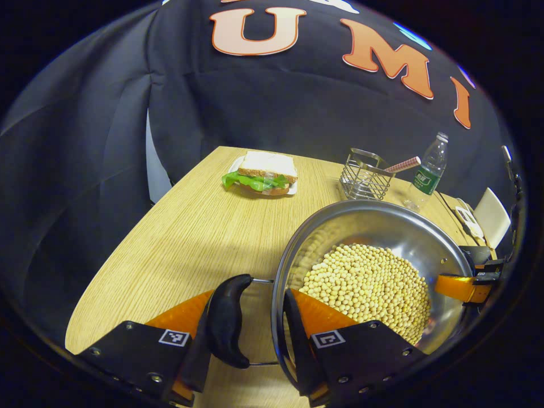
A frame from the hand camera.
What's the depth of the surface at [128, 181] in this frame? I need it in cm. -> It's roughly 50 centimetres from the lens.
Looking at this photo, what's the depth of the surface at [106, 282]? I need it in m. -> It's 0.12 metres away.
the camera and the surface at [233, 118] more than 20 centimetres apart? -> yes
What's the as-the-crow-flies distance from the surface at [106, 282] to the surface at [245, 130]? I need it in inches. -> 21 inches or so.
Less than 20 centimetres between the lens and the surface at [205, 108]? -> no
